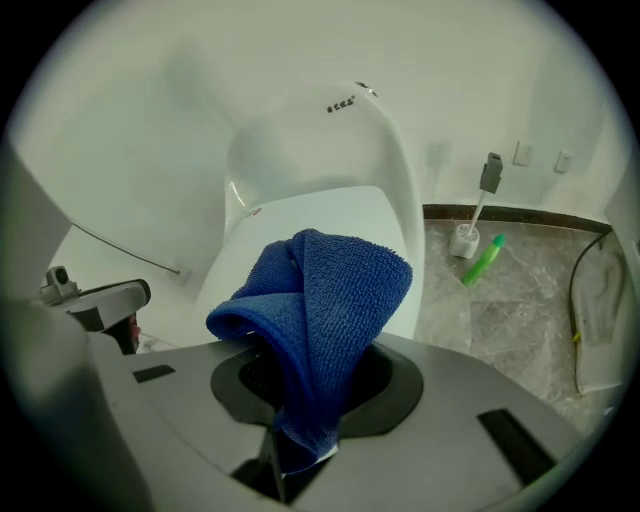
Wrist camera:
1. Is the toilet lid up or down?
The toilet lid is down.
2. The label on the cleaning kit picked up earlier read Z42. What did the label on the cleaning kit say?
It said Z42.
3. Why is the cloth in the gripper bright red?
It isn't red; it's blue.
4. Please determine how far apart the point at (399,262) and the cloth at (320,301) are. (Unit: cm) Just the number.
4.6
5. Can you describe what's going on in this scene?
This is a wide-angle view of a bathroom with pale walls, a white toilet and grey marble-look flooring. A piece of fabric is held by the gripper in the foreground. Some cleaning items stand on the floor off to the right.
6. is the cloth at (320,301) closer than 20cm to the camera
yes
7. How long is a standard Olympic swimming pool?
An Olympic swimming pool is 50 metres long.
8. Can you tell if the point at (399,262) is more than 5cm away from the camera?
yes
